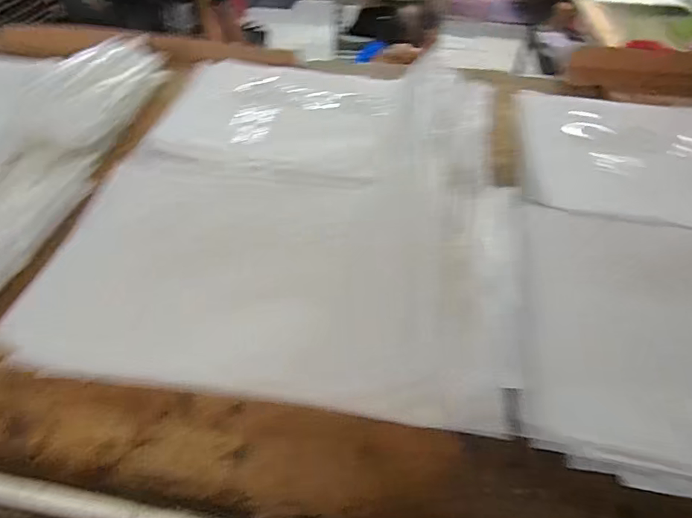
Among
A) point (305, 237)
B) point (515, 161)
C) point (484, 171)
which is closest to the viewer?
point (305, 237)

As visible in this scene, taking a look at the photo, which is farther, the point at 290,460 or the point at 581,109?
the point at 581,109

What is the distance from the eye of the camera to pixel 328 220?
33.4 cm

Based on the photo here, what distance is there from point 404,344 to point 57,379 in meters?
0.195

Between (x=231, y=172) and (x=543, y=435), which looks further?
(x=231, y=172)

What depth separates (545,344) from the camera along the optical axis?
0.280m

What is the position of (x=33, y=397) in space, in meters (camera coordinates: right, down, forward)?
(-0.171, 0.076, 0.244)

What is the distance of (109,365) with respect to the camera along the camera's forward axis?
0.256 metres

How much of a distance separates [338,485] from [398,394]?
0.055 metres

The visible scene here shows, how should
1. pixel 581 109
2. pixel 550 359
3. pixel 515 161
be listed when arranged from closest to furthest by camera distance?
pixel 550 359, pixel 515 161, pixel 581 109

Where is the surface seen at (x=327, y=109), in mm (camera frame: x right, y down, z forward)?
(-19, -145, 455)

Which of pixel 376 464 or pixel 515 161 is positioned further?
pixel 515 161

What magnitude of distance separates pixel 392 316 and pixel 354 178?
0.131m

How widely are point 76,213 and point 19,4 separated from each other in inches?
86.11

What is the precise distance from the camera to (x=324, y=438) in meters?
0.239

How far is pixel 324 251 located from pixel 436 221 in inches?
2.99

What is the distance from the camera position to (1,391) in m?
0.244

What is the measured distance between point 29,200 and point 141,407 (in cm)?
18.8

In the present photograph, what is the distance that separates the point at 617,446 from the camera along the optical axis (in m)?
0.243

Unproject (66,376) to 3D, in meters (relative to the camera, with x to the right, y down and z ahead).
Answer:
(-0.157, 0.066, 0.252)

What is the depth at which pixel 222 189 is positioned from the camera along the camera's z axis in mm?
356

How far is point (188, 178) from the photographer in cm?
36.1

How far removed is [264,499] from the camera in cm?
21.9
